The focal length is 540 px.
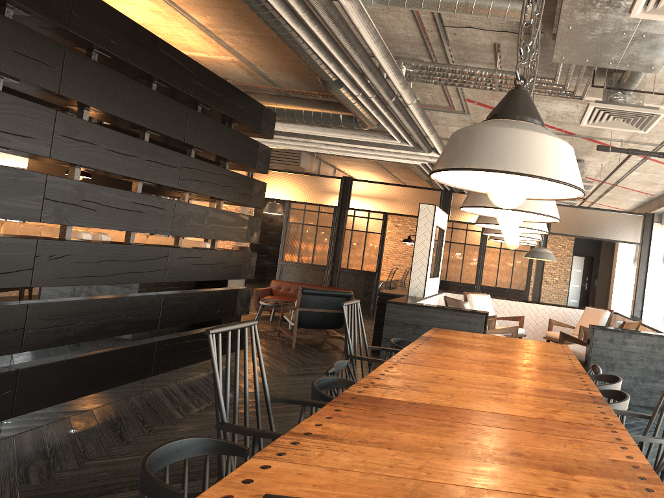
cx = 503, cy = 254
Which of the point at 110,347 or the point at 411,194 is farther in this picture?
the point at 411,194

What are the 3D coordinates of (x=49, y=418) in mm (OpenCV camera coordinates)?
(-2940, 1065, 3502)

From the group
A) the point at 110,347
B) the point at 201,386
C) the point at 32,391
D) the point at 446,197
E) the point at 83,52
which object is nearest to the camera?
the point at 32,391

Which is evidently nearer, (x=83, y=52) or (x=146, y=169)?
(x=83, y=52)

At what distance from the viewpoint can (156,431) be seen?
3598mm

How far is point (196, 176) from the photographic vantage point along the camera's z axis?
464cm

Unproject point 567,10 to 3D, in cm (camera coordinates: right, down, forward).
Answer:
(36, -138, 305)

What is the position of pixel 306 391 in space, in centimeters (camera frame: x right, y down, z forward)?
(-182, 128, 500)

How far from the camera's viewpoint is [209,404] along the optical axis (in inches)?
169

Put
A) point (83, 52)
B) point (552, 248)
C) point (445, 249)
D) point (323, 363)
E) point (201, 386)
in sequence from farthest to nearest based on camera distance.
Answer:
point (552, 248), point (445, 249), point (323, 363), point (201, 386), point (83, 52)

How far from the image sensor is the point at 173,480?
2.93 m

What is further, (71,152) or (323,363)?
(323,363)

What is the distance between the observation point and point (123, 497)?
2.69m

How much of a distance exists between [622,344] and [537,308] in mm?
3549

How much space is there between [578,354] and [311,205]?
21.0ft

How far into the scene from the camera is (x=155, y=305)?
4.32 metres

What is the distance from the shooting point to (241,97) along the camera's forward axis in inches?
205

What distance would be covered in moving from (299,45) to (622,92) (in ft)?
8.19

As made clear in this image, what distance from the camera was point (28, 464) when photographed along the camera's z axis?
291 centimetres

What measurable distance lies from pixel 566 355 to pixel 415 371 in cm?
150

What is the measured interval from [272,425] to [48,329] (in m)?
2.20

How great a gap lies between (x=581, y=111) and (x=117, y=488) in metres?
4.87

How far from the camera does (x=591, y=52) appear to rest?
3585mm
